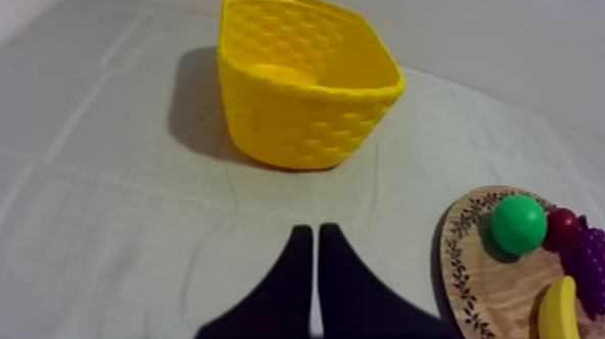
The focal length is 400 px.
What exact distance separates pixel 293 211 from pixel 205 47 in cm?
34.3

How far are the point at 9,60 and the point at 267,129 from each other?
1.426 ft

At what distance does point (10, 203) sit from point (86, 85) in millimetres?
214

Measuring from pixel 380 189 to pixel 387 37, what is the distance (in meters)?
0.36

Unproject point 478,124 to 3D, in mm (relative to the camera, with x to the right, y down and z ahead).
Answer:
(304, -77, 639)

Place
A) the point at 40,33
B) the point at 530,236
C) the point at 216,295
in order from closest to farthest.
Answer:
the point at 216,295 < the point at 530,236 < the point at 40,33

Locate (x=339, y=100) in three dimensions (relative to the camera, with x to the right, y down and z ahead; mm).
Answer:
(33, -62, 351)

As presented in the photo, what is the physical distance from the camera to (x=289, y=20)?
1.699 feet

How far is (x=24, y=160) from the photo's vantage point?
1.117 feet

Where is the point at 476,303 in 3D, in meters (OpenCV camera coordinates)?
(0.166, 0.129, 0.341)

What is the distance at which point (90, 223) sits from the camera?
313 millimetres

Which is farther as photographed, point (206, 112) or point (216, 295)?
point (206, 112)

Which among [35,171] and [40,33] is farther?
[40,33]

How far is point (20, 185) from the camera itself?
31.6 cm

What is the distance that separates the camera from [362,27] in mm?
491

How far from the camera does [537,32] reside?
0.65 metres

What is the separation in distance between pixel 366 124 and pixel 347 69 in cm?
14.9

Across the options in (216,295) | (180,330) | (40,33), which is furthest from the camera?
(40,33)

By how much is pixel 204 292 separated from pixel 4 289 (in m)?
0.17

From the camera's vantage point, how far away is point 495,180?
1.723 feet

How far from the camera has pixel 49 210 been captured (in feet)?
1.01

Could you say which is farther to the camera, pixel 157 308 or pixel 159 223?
pixel 159 223

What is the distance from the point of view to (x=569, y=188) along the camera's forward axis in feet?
1.88
